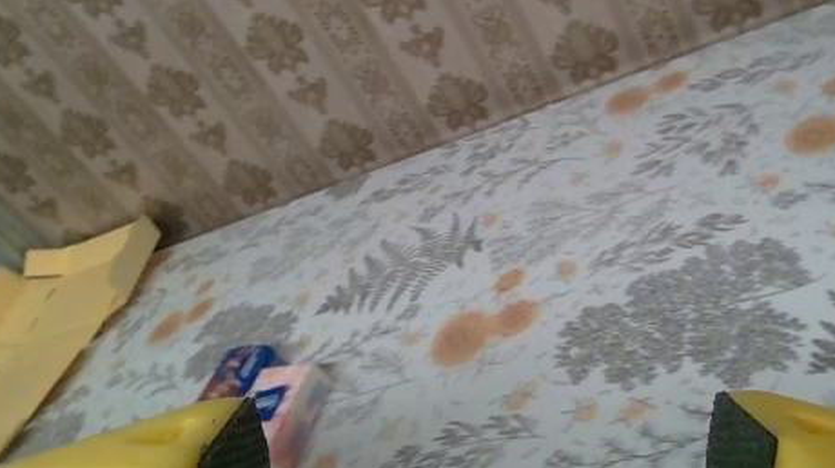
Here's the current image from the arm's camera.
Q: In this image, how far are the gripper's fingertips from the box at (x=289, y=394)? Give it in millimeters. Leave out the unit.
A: 432
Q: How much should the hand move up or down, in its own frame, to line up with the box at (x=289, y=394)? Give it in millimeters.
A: 280 down
